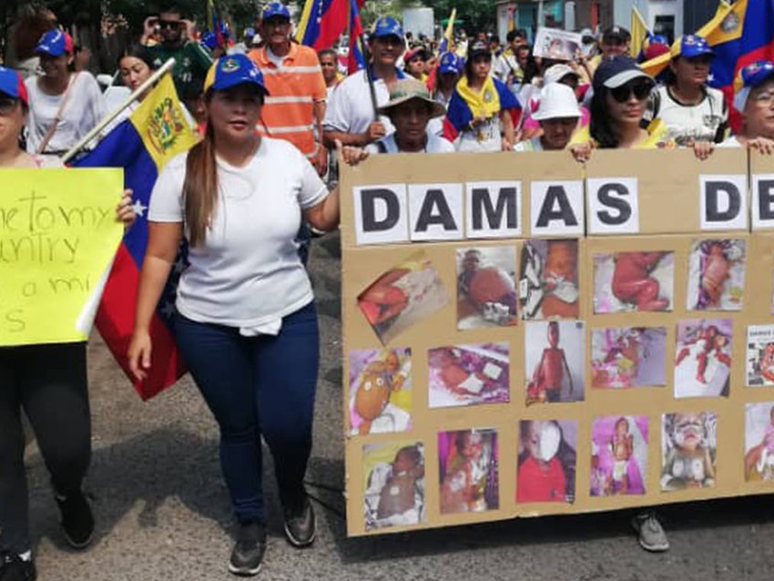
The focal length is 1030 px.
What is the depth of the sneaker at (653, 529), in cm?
385.0
